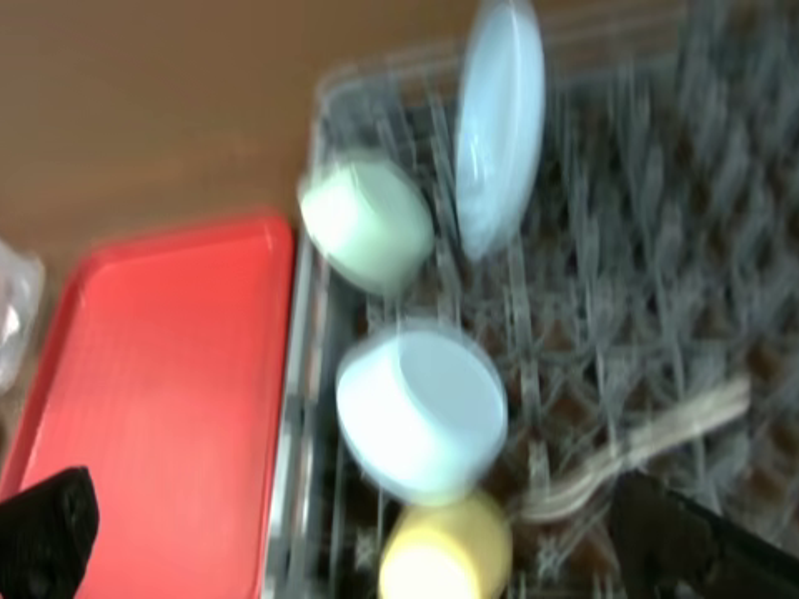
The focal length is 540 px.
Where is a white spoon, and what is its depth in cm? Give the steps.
Pixel: (643, 450)
Endpoints: (521, 517), (750, 384)
Apparent size = sqrt((750 - 521)**2 + (517 - 384)**2) = 265 px
True size ~ 18.2 cm
Depth = focal length * true size / apparent size = 540 * 18.2 / 265 = 37.1 cm
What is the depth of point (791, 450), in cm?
34.7
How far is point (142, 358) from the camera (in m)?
0.570
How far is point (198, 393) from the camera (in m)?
0.526
